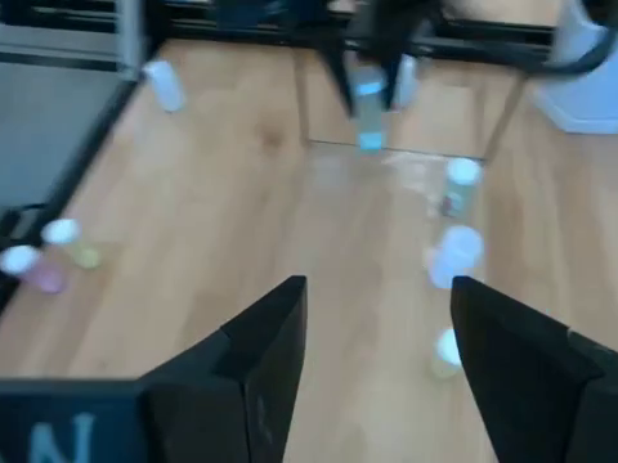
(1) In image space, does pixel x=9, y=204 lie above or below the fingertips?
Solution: Above
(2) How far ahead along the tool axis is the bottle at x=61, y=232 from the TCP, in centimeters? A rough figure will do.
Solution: 27 cm
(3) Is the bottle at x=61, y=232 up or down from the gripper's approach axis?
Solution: Down
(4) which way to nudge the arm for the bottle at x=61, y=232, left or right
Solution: Left
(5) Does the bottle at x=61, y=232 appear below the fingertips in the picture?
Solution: No
